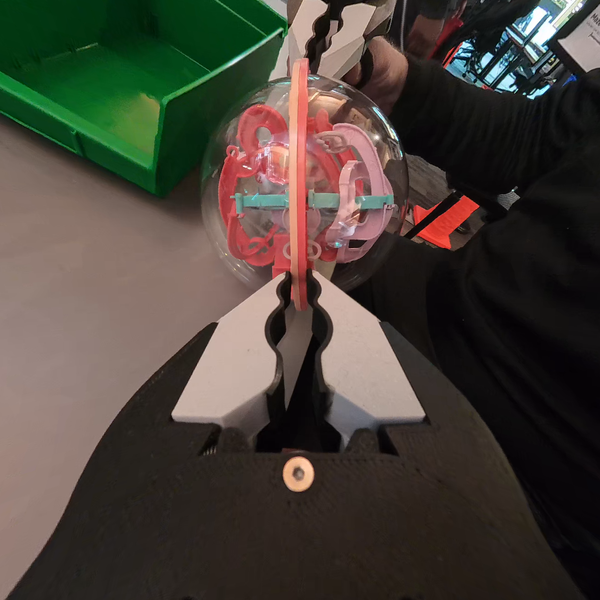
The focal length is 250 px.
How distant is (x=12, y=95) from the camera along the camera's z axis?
18.7cm

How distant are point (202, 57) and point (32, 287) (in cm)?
39.7

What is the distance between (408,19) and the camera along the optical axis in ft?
2.19

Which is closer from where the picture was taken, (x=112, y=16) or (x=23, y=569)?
(x=23, y=569)

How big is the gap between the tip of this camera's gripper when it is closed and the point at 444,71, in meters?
0.36

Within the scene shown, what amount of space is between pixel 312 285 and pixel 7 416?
0.20 meters

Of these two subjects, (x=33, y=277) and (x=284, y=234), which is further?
(x=33, y=277)

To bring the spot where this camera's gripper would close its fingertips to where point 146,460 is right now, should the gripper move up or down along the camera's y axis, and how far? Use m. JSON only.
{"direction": "down", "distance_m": 0.050}

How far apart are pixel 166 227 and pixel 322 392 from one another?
24.1cm

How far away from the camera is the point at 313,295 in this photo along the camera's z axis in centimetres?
12.1

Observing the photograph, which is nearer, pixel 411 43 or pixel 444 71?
pixel 444 71

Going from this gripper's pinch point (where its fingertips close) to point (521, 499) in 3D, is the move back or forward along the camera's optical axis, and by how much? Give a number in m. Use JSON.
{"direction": "back", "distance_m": 0.103}

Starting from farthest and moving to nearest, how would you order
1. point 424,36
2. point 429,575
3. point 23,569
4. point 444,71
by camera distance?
point 424,36 > point 444,71 > point 23,569 > point 429,575

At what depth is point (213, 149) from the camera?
5.97 inches

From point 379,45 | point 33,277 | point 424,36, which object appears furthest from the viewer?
point 424,36

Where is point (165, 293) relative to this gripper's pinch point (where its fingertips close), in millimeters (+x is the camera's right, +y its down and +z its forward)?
(-117, 10, 66)

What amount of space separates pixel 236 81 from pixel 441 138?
278 millimetres

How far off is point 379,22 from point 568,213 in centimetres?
25.6

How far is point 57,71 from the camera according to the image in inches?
10.63

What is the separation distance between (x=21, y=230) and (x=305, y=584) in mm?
284

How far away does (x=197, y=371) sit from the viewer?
75 millimetres

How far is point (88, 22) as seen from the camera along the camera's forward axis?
0.29 m

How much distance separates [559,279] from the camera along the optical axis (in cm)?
24.3

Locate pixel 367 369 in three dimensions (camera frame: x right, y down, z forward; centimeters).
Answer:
(2.0, 2.1, 7.6)

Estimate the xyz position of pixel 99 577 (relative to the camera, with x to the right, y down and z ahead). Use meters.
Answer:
(-0.030, 0.042, 0.038)

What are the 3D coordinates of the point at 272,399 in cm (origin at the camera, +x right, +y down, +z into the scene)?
(-0.8, 2.8, 7.0)

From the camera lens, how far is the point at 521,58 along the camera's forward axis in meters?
3.95
